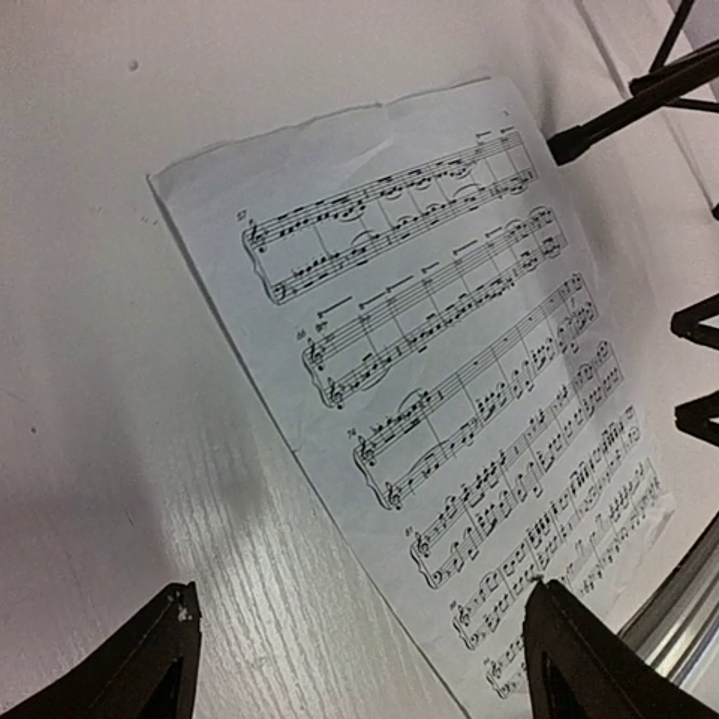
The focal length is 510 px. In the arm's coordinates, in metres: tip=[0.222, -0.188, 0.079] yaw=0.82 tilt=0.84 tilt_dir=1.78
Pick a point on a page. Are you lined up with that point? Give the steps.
Page: pixel (390, 261)
Going straight down, the gripper lands at: (240, 552)
Gap right in the image ≈ 0.056 m
Gap up in the image ≈ 0.110 m
Image right, in the arm's axes = (cos(yaw), sin(yaw)) = (cos(0.82), sin(0.82)) = (0.682, 0.731)
Image up, in the arm's axes = (-sin(yaw), cos(yaw)) = (-0.731, 0.682)
Move = gap right × image right + gap up × image up = 0.056 × (0.682, 0.731) + 0.110 × (-0.731, 0.682) = (-0.042, 0.116) m
New position = tip + move = (0.222, -0.188) + (-0.042, 0.116) = (0.180, -0.072) m
Distance to move = √((-0.042)² + 0.116²) = 0.123 m
Lined up (within 0.02 m)? 0.123 ≥ 0.02, so no
